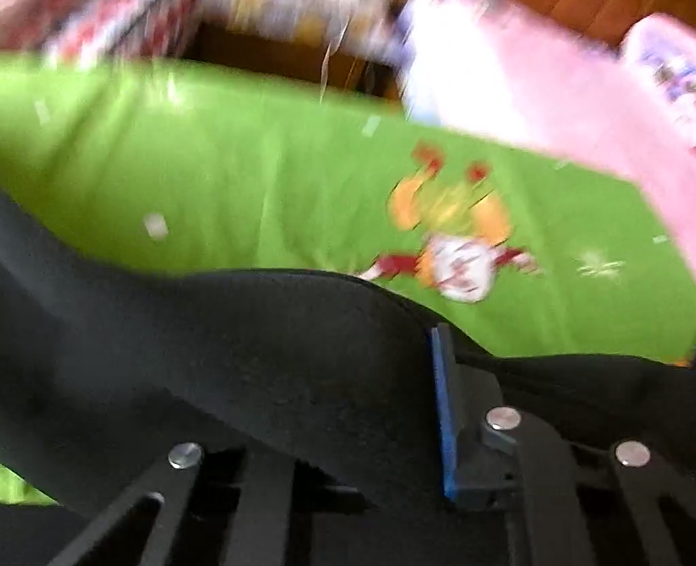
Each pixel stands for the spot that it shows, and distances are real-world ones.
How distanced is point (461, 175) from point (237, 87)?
0.630ft

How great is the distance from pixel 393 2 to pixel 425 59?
0.389m

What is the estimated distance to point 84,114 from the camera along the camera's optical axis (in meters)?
0.241

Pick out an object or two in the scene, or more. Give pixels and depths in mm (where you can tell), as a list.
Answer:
- green sheet (251, 171): 257 mm
- black pants (155, 334)

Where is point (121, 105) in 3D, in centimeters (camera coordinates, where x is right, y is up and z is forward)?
(-17.1, 12.1, 25.5)

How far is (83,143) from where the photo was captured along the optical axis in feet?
0.755

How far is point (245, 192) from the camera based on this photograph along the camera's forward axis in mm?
248

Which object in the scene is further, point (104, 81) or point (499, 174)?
point (499, 174)

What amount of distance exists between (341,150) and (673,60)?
1.266 metres

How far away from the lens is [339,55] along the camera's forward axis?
0.911m

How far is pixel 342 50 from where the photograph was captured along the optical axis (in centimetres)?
89.6

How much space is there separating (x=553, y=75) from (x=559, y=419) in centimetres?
86.1

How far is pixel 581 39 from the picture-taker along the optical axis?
104.2 cm

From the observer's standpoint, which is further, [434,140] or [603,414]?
[434,140]

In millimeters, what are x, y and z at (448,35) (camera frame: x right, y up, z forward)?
(213, 552, 801)

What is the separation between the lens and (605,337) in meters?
0.268

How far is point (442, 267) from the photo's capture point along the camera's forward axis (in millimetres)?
261

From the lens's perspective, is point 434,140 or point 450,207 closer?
point 450,207
